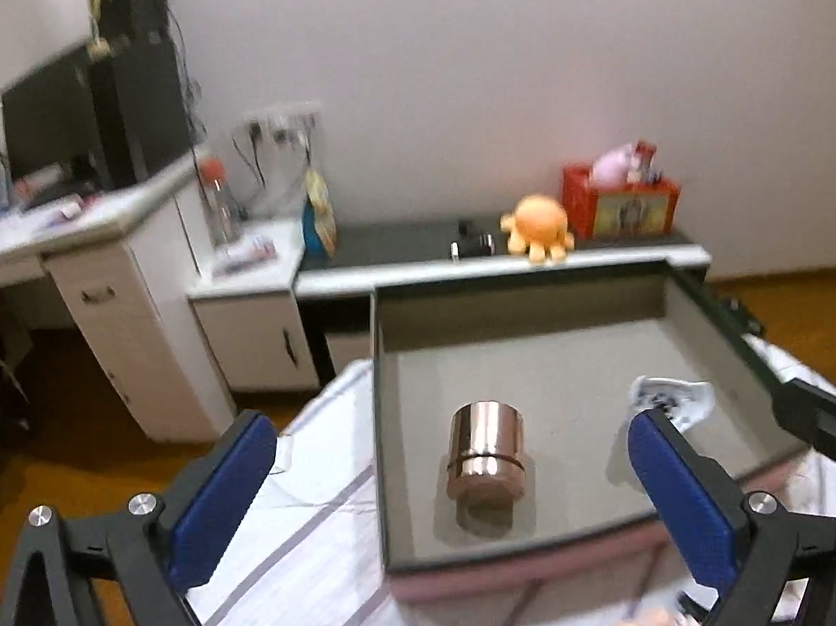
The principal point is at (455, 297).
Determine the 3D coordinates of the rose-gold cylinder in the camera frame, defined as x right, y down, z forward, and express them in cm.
(2.0, 7.5, 21.5)
